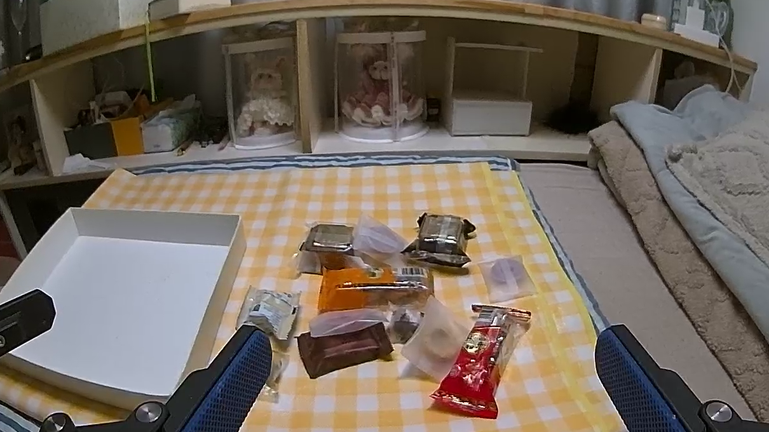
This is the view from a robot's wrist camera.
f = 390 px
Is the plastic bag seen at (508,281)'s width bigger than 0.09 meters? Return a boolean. False
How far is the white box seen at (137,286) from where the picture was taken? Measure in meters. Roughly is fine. 0.38 meters
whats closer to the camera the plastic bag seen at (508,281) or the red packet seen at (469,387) The red packet
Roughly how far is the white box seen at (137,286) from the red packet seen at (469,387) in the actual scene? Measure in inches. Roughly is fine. 16 inches
